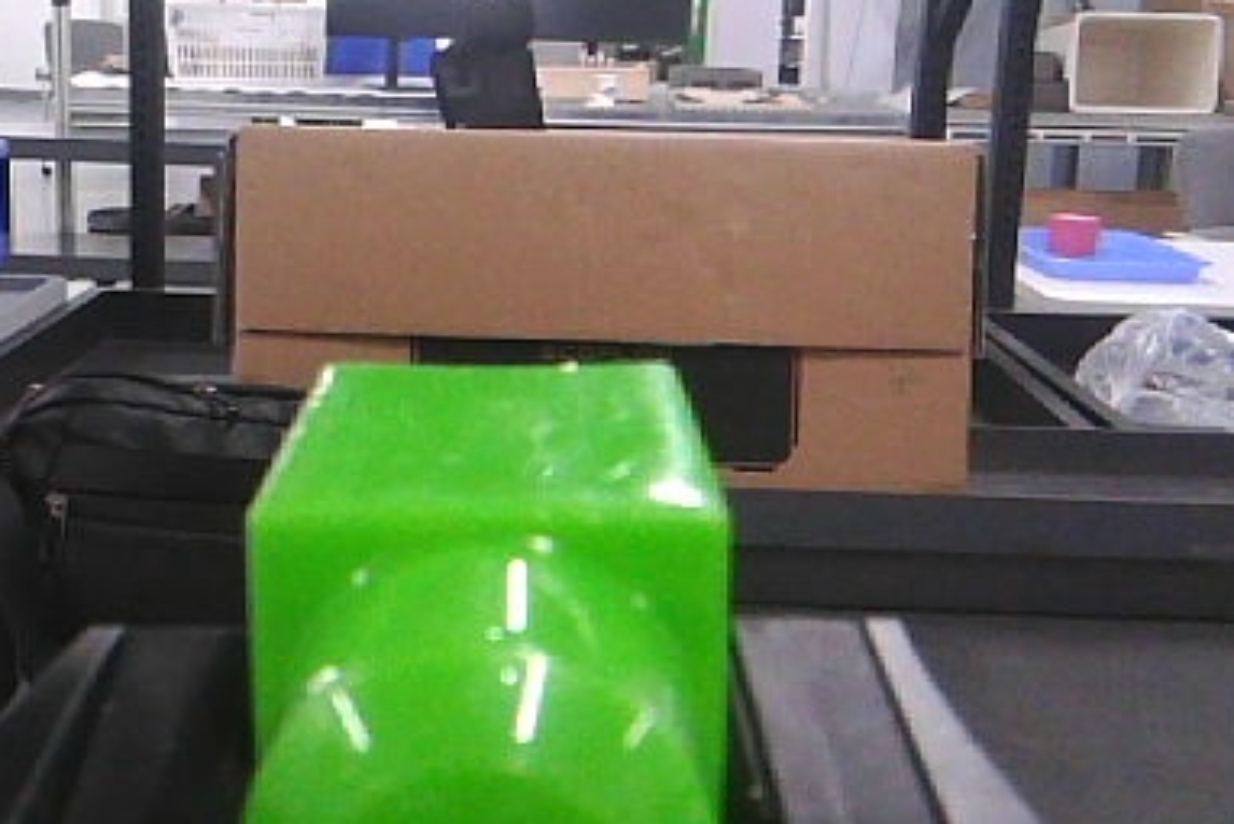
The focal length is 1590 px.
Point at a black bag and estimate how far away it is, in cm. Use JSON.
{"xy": [95, 515], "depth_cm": 83.2}
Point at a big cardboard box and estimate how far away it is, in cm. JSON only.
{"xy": [799, 266], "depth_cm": 96.5}
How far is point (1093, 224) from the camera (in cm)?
232.3
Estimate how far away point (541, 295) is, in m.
0.97
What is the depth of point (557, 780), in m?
0.08
